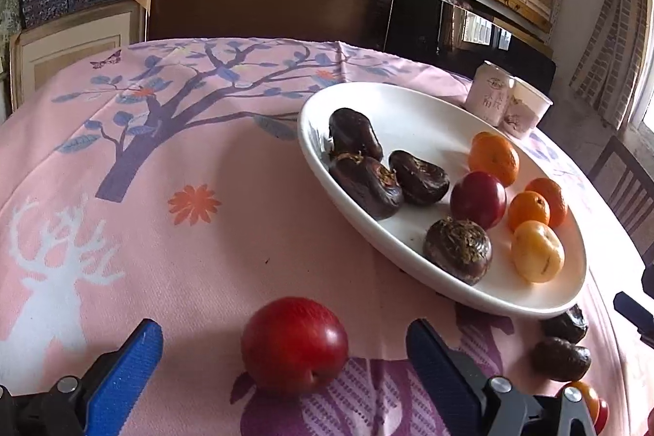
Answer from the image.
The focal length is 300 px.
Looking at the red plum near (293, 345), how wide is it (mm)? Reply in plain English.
Close to 38 millimetres.
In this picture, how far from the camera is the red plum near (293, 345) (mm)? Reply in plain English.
93 millimetres.
